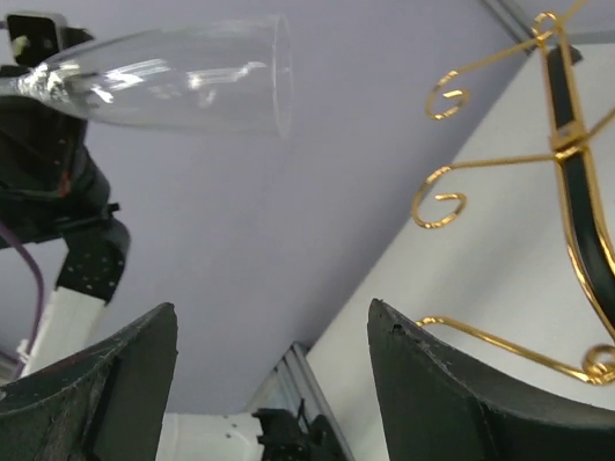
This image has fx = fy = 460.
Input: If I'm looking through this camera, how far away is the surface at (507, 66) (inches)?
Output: 34.2 in.
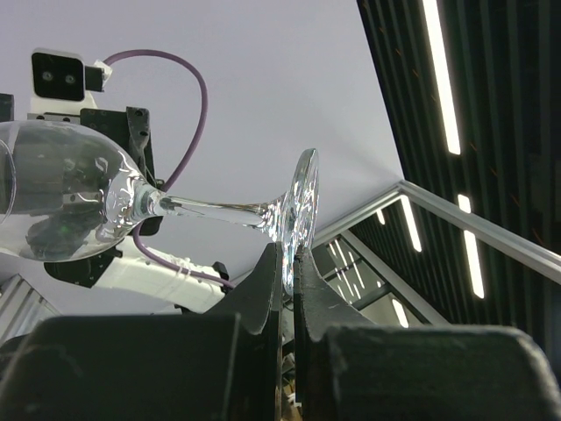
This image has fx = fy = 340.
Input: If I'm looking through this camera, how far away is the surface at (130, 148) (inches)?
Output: 12.5 in.
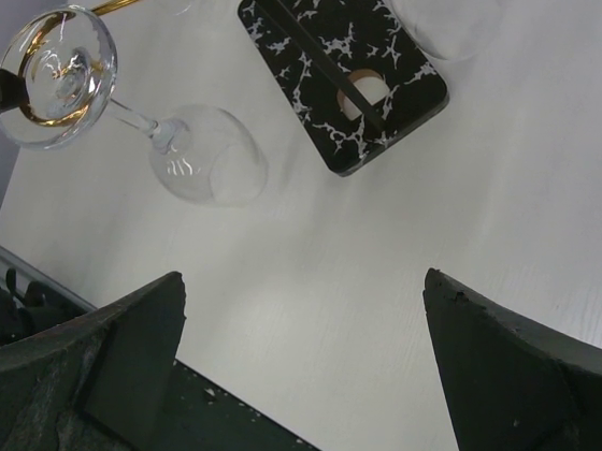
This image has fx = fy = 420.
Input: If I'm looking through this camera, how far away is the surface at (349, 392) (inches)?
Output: 16.3 in.
